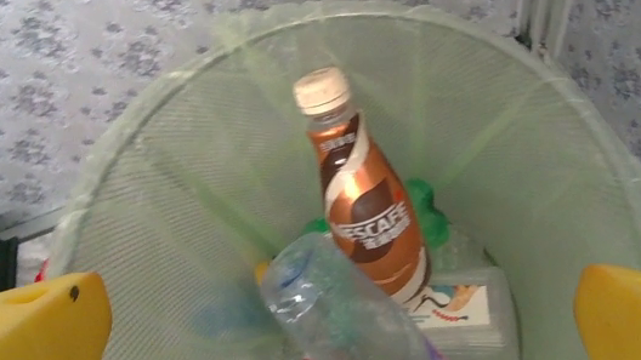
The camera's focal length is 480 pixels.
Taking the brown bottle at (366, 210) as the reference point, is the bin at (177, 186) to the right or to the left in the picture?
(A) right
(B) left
B

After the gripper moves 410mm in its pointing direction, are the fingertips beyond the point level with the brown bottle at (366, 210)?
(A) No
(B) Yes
B

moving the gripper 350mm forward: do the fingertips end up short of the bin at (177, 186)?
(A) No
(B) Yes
A

